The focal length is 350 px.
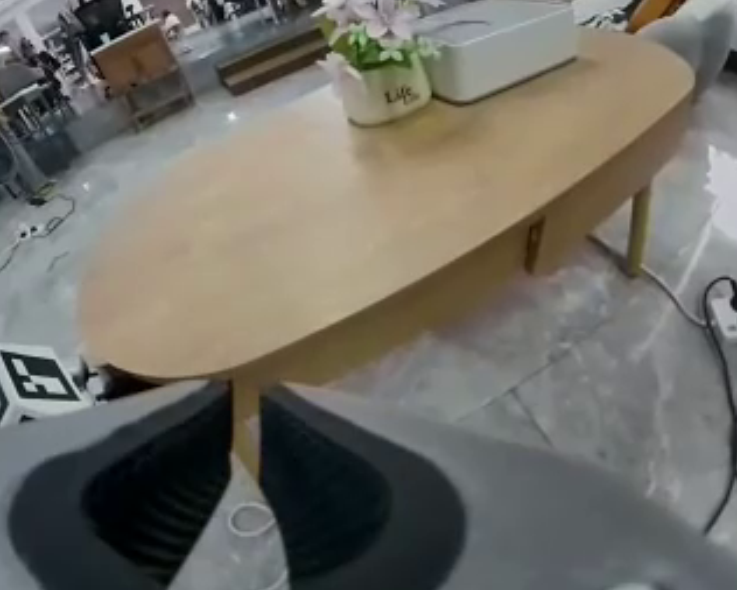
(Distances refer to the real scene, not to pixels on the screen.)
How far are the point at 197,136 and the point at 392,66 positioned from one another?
1971 mm

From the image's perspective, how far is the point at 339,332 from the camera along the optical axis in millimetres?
288

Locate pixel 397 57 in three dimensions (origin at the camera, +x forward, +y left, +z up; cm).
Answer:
(36.6, -5.1, 27.0)

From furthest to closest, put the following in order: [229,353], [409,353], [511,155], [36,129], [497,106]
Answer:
[36,129] > [409,353] > [497,106] > [511,155] > [229,353]

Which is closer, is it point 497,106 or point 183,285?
point 183,285

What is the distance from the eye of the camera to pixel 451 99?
18.42 inches

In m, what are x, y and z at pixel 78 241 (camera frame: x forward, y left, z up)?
(1.321, 1.392, 0.206)

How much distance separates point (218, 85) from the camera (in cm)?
261.8

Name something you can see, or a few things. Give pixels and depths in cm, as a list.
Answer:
- flower pot (383, 75): 42.0 cm
- table (374, 232): 33.6 cm

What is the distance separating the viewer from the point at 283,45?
2.405 meters

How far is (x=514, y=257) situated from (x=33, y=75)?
3965 mm

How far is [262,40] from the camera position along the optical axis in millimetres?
2476

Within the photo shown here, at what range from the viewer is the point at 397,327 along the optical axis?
33.7cm

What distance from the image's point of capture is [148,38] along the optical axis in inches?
71.29

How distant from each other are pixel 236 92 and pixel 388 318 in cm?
262.5

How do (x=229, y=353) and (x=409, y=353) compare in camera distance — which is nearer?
(x=229, y=353)

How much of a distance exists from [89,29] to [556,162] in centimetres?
385.3

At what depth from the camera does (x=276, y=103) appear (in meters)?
1.936
